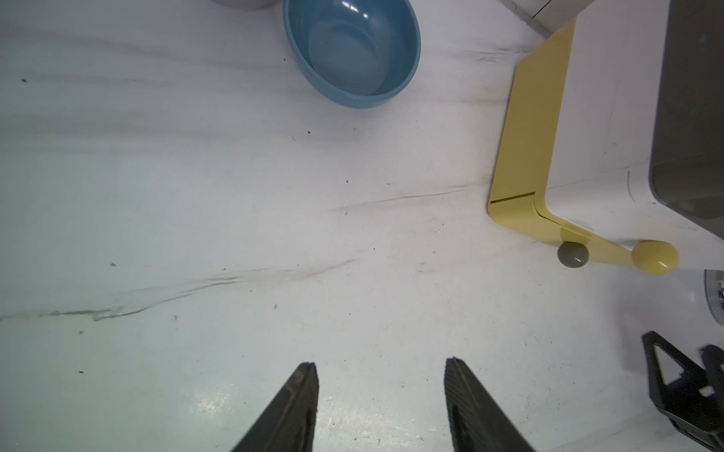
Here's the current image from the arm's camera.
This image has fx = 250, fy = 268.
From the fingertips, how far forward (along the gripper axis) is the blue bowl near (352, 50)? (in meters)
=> 0.221
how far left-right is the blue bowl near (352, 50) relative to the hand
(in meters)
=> left 0.019
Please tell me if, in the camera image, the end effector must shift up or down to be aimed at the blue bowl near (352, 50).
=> up
